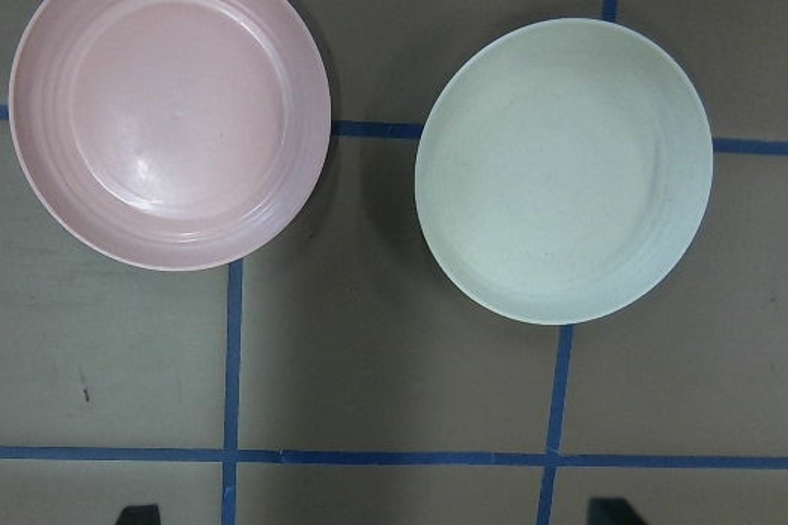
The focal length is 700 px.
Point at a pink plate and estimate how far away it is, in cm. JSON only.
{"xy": [169, 103], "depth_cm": 46.2}
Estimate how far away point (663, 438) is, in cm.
53.5
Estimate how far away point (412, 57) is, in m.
0.467
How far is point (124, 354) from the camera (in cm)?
49.9
